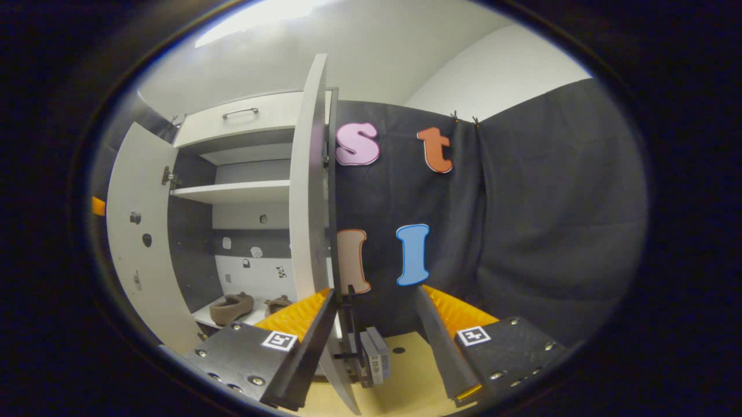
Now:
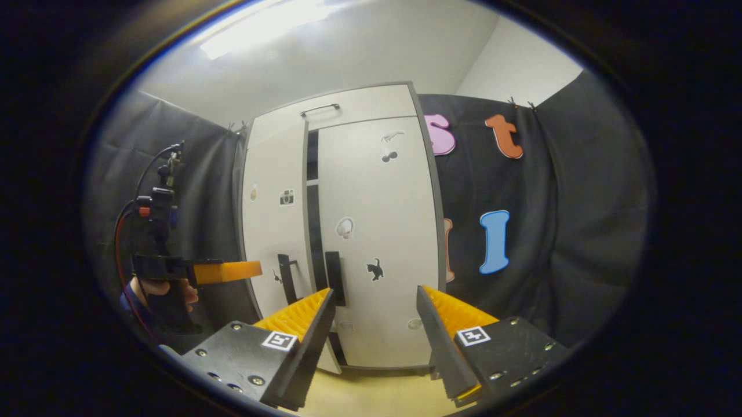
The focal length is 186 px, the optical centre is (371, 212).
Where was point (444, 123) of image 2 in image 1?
[372, 132]
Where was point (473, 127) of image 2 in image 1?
[403, 139]
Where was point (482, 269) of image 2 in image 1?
[400, 281]
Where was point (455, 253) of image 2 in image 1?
[370, 264]
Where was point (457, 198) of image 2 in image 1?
[372, 209]
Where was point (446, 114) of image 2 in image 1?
[377, 124]
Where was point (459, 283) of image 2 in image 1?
[375, 294]
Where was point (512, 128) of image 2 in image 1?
[446, 142]
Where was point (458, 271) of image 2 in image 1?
[374, 283]
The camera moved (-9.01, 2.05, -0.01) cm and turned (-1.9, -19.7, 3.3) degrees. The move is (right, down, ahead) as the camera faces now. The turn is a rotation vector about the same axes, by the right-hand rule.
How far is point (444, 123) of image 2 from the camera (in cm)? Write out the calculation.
Same point in image 1: (372, 132)
Lens distortion: too large to triangulate
Depth by eye ~ 68.4 cm
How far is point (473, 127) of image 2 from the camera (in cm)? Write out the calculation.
Same point in image 1: (403, 139)
Lens distortion: too large to triangulate
Depth by eye ~ 65.6 cm
